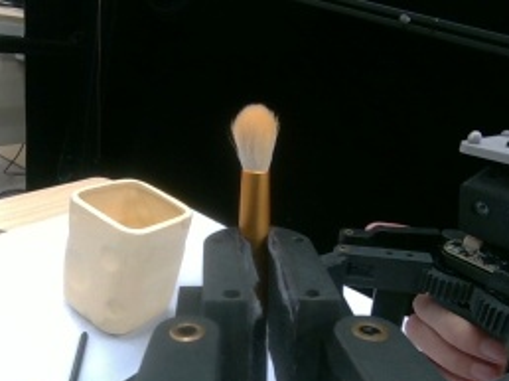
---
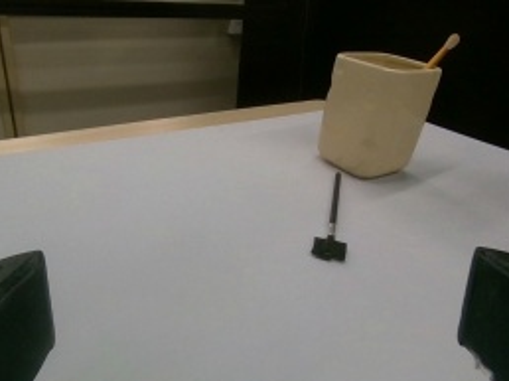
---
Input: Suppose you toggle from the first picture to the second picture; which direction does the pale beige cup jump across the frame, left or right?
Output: Right.
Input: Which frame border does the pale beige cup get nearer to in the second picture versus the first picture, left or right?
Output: Right.
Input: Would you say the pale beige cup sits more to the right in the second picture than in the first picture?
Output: Yes.
